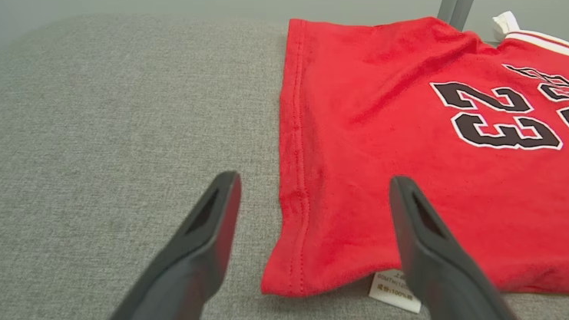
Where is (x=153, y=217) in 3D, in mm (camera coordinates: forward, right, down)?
(205, -70, 31)

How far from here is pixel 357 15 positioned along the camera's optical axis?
72.8cm

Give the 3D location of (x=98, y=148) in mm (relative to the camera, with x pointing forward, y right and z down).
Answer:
(243, -118, -7)

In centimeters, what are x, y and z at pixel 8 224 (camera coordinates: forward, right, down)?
(20.0, -14.6, 3.4)

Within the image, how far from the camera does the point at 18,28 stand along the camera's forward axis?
2.484ft

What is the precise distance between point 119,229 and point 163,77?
0.501ft

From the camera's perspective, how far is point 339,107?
0.886ft

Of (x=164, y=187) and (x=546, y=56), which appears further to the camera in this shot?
(x=546, y=56)

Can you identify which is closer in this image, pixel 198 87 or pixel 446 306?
pixel 446 306

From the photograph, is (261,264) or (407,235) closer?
(407,235)

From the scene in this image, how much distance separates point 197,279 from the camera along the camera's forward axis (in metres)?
0.077

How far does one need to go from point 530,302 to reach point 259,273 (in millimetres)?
136

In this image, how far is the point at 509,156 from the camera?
0.247 m

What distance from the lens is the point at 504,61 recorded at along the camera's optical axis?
36.3 cm

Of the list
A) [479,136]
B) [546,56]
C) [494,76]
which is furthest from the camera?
[546,56]

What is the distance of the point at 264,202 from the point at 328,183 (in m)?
0.039

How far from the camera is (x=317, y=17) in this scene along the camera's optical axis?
73.2cm

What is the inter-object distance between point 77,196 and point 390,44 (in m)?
0.284

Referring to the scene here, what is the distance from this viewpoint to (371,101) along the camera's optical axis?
278 millimetres

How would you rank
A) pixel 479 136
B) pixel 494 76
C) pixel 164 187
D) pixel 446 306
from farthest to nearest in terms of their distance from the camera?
pixel 494 76, pixel 479 136, pixel 164 187, pixel 446 306

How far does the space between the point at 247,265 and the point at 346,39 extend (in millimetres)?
252

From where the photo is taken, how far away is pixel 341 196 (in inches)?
7.82

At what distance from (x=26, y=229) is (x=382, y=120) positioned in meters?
0.227
